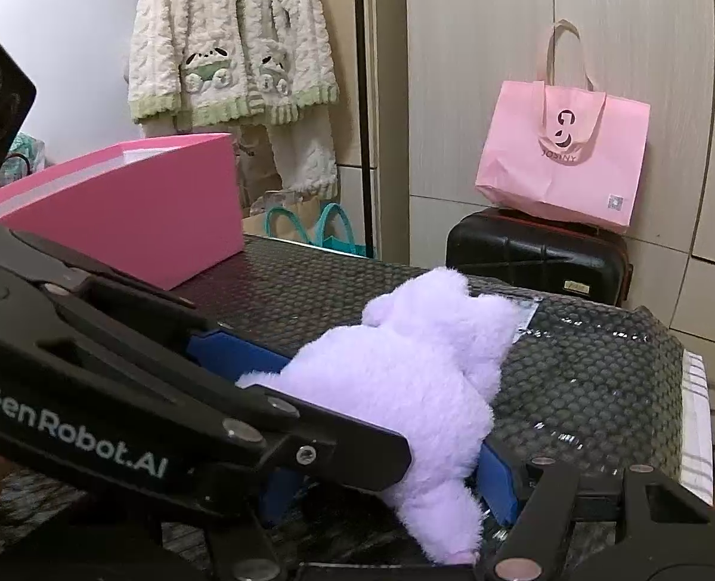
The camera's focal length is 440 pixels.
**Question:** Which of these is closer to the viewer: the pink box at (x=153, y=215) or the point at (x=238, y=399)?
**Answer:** The point at (x=238, y=399).

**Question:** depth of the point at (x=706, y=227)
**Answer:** 712 mm.

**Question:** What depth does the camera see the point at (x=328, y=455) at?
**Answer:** 102 mm.

